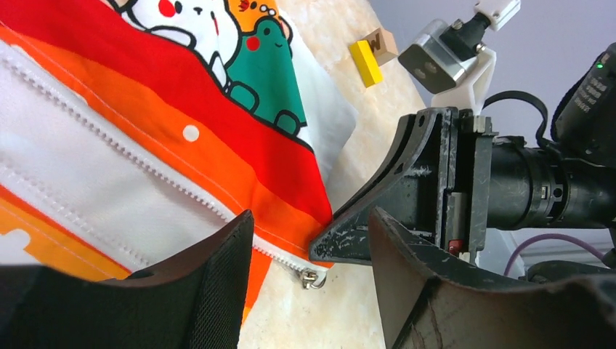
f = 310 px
Prompt: What's the depth to the yellow block at <365, 62> (centimetres)?
Response: 34.1 cm.

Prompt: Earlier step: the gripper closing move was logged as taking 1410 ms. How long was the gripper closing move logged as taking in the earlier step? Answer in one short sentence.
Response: The closing move was logged as taking 1410 ms.

Prompt: Is the metal slider at <314, 278> out past 47 cm from the camera? Write 1 for yes and 0 for no.
Response: 0

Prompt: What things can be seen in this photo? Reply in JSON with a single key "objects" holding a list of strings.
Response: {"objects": ["fabric item with a zipper and cartoon print", "metal zipper slider", "yellow block", "brown block", "black robot gripper", "cables", "table"]}

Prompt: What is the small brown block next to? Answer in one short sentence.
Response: The brown block is next to a yellow block on the table.

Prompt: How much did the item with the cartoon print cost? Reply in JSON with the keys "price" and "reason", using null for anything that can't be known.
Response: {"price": null, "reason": "The photo doesn't show what the item cost."}

Prompt: Measure the straight-line distance from the white zipper tape at <109, 156> to the metal slider at <314, 278>. Use centimetres.
Response: 14.5 cm.

Prompt: Which one is deeper in the image, the wooden block at <382, 45> or point <22, 46>?
Response: The wooden block at <382, 45>.

